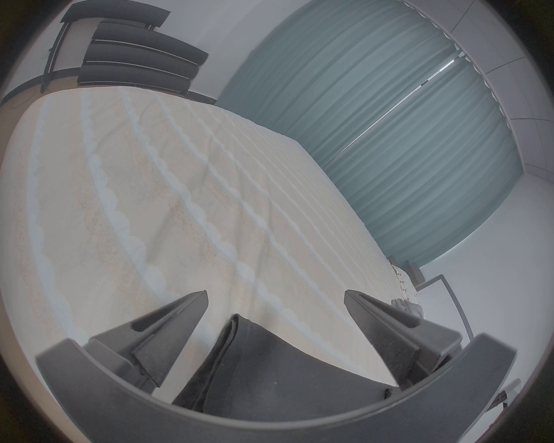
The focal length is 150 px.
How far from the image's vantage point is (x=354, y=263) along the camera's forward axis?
428 mm

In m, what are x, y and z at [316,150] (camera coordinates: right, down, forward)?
(0.403, -0.733, 1.411)

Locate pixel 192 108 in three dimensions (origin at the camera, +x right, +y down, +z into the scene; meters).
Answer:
(-0.205, -0.278, 0.278)

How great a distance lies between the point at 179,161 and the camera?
174mm

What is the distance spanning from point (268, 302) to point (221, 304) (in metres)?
0.057

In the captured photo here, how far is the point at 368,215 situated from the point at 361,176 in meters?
0.427

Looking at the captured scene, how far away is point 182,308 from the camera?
63mm

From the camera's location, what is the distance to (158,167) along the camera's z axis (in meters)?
0.145

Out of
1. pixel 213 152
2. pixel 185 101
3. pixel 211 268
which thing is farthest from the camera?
pixel 185 101

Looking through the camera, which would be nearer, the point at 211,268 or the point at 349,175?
the point at 211,268

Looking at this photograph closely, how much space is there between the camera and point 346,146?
4.222 feet

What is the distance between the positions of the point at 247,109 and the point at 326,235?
1839 mm

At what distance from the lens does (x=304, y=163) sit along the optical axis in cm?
76.5

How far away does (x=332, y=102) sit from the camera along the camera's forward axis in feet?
3.832

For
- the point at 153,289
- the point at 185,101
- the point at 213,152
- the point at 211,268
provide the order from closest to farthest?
1. the point at 153,289
2. the point at 211,268
3. the point at 213,152
4. the point at 185,101

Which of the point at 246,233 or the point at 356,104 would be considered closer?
the point at 246,233

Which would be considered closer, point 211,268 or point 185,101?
point 211,268

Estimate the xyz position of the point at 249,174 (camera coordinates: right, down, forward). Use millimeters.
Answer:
(-54, -92, 282)

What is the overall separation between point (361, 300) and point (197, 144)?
29.8 centimetres

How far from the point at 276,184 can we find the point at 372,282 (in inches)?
19.16

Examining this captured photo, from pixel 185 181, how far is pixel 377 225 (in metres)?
1.760

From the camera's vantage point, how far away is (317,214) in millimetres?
424

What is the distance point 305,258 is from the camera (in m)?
0.258
